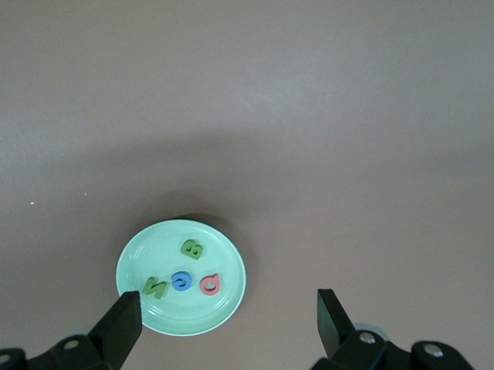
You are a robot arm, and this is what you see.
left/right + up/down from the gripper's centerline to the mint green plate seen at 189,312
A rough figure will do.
Left 84 millimetres, down 187 millimetres.
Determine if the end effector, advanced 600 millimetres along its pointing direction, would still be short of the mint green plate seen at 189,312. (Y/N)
N.
